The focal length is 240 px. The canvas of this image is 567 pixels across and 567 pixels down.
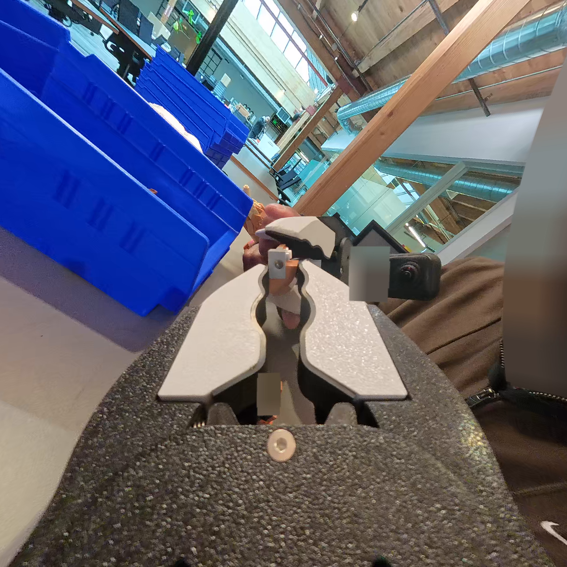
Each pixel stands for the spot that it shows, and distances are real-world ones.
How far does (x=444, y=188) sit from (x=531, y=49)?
1.321 meters

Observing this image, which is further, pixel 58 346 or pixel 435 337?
pixel 435 337

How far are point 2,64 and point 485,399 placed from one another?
587 millimetres

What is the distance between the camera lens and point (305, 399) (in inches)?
11.38

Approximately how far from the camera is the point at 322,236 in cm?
19.9

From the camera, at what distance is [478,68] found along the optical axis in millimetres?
2023

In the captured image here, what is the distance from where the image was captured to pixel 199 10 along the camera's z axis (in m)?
4.495

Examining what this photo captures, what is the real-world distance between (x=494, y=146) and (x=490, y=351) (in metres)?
3.323

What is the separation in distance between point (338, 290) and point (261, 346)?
0.044 m

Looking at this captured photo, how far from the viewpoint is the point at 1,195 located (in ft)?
0.524

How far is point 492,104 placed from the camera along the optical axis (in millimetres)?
2924

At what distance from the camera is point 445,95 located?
12.547 feet

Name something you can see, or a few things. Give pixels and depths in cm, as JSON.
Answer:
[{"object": "grey table", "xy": [46, 353], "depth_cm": 14.2}, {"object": "large blue bin", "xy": [101, 196], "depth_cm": 15.3}]

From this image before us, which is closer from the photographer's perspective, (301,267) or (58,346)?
(301,267)

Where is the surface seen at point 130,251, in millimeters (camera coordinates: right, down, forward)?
(-110, -23, 172)

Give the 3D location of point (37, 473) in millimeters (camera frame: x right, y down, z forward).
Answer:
(-114, 88, 110)

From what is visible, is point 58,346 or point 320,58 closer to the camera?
point 58,346

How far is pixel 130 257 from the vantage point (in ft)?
0.573
